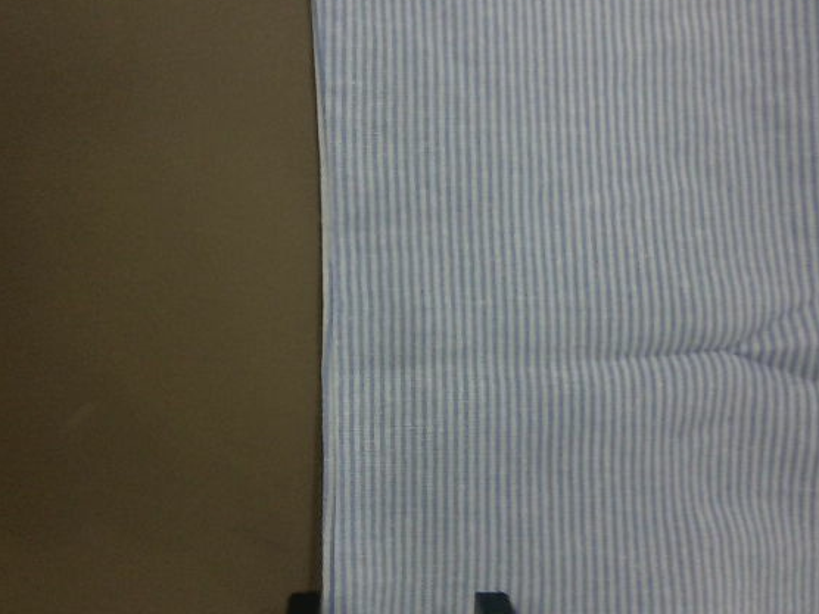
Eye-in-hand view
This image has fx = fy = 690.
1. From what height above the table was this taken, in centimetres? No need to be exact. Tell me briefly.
The lens's height over the table is 17 cm.
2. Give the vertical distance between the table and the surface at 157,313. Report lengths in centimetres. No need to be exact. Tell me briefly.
The surface at 157,313 is 0 cm above the table.
